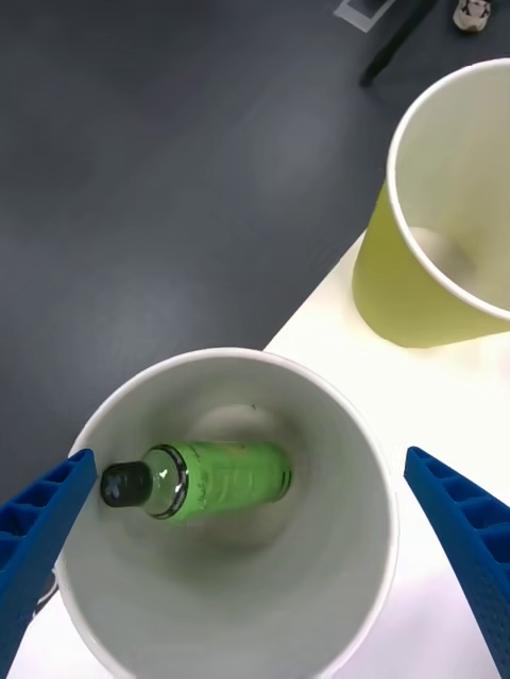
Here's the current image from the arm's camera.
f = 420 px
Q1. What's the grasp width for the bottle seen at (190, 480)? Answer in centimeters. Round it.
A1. 6 cm

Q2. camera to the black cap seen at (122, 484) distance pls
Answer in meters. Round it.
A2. 0.28 m

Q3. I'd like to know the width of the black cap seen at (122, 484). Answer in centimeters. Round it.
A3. 3 cm

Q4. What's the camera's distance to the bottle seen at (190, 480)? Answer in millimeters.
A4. 313 mm

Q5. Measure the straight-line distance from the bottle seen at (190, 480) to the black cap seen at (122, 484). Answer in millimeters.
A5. 55 mm

